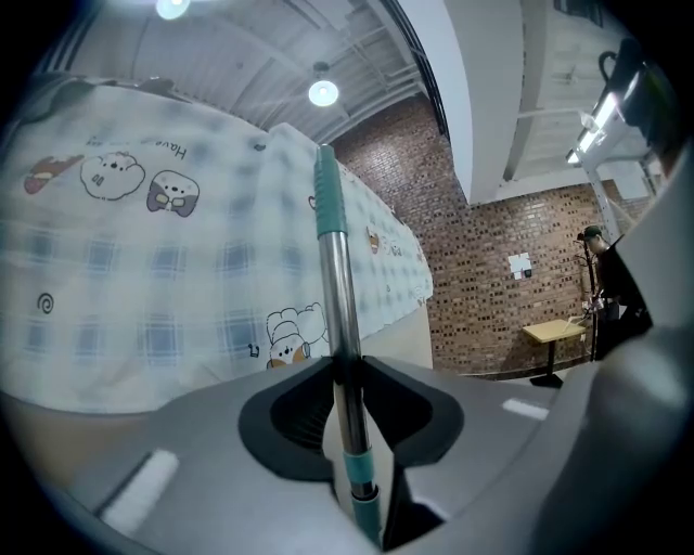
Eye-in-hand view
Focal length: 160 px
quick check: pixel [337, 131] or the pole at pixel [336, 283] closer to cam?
The pole at pixel [336, 283].
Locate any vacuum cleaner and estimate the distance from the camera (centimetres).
Not in view.
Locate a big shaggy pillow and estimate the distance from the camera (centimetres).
Can't see any big shaggy pillow.
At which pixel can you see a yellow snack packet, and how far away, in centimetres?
Not in this picture.
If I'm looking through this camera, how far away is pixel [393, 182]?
~258 centimeters.
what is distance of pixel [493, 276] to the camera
~174 centimeters.
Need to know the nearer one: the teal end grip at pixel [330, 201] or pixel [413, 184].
The teal end grip at pixel [330, 201].
